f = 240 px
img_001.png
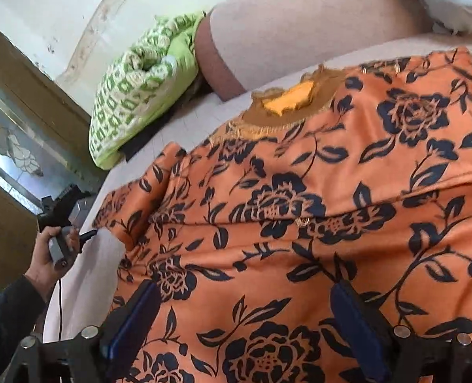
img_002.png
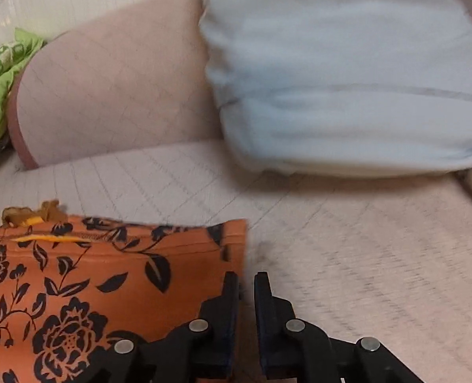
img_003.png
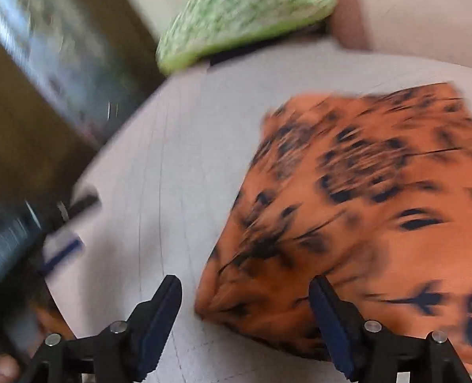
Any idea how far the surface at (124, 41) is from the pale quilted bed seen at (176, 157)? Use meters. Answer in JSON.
{"result_m": 0.852}
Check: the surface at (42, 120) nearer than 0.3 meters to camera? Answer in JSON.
{"result": false}
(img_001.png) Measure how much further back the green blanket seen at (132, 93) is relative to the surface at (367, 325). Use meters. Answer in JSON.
{"result_m": 0.444}
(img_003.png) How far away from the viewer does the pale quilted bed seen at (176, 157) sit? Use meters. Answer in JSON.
{"result_m": 0.318}
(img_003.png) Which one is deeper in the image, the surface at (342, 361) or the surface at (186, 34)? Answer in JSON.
{"result": "surface at (186, 34)"}
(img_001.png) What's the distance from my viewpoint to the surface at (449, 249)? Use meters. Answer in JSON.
{"result_m": 0.092}
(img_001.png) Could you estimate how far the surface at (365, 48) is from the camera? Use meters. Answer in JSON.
{"result_m": 0.336}
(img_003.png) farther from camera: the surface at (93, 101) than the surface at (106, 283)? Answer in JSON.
{"result": true}
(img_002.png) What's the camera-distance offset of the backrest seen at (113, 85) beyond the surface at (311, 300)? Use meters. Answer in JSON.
{"result_m": 0.128}
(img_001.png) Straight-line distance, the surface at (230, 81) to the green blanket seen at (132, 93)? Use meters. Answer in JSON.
{"result_m": 0.231}
